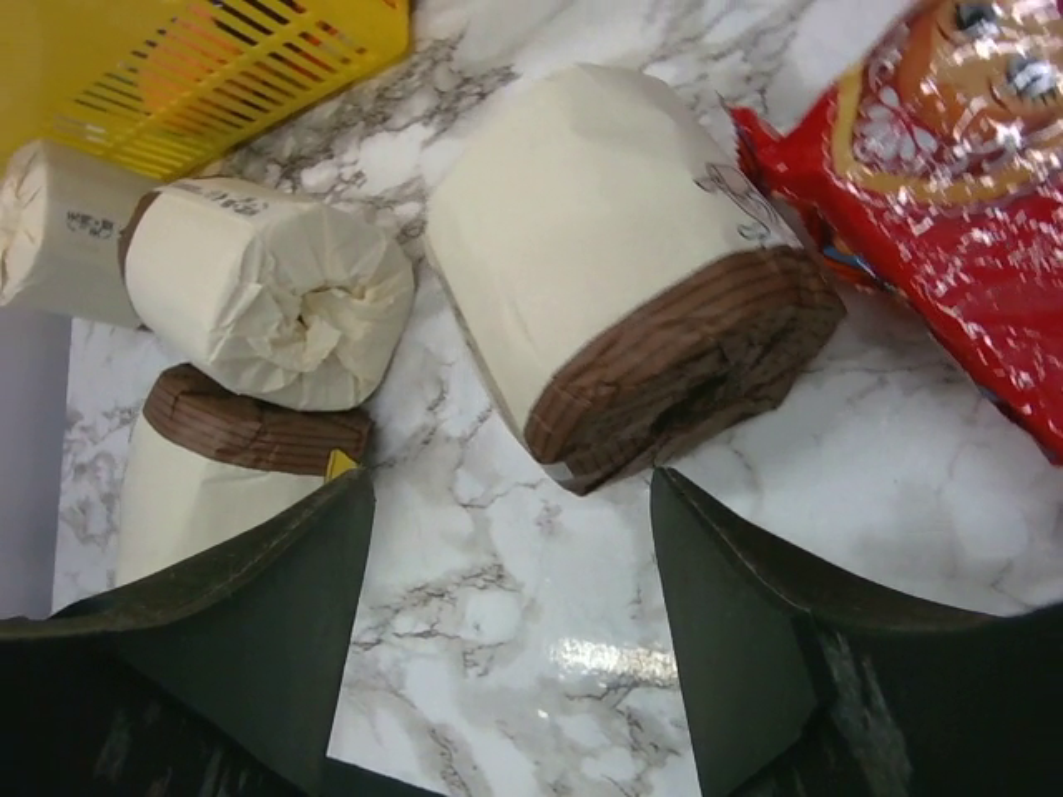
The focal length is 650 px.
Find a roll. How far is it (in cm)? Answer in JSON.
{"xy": [643, 308], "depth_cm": 17.7}
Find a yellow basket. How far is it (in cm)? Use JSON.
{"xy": [153, 87], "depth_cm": 40.2}
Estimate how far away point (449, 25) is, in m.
0.383
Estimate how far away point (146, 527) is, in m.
0.315
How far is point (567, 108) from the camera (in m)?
0.201
